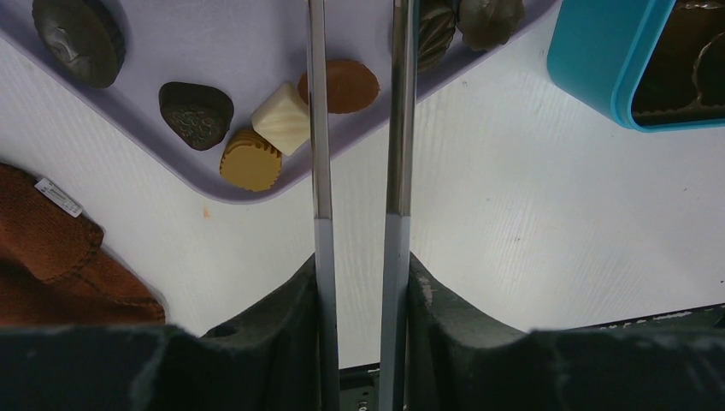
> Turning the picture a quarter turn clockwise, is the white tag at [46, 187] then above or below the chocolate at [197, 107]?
above
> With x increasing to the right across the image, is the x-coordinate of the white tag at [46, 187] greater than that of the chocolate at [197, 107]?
no
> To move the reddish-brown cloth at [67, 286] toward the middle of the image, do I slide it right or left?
right
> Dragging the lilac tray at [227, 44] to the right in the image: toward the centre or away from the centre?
toward the centre
